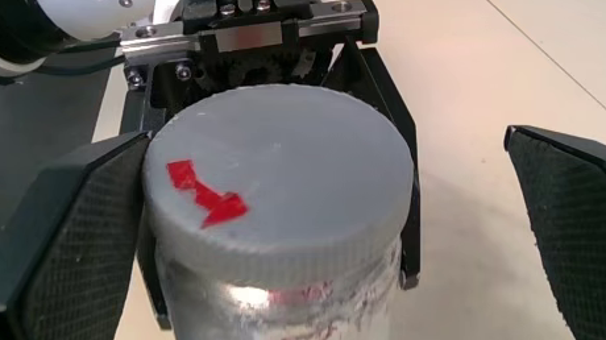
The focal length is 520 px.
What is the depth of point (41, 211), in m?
0.07
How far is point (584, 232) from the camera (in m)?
0.08
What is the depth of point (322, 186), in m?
0.09
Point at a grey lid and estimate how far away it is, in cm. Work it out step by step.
Position in the image: (318, 164)
Edge pixels: (145, 186), (411, 186)
Size in the image = 411 - 145 = 266 px
True size ~ 4.4 cm
Depth = focal length * true size / size in the image = 520 * 4.4 / 266 = 8.6 cm
